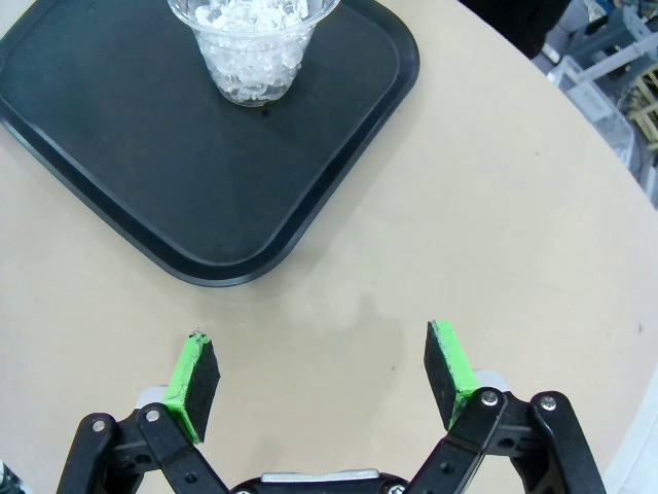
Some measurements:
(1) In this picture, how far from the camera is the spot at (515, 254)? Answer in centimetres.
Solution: 27.4 centimetres
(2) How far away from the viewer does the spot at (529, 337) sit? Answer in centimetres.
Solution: 26.6 centimetres
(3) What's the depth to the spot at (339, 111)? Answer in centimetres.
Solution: 26.2 centimetres
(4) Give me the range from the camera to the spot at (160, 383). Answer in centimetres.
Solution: 22.3 centimetres
